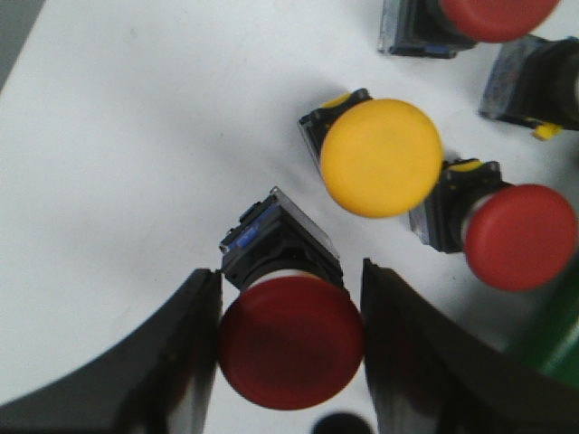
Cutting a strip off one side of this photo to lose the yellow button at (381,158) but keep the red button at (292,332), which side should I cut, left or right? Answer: Right
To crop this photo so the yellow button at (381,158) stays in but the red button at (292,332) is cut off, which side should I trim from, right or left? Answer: Left
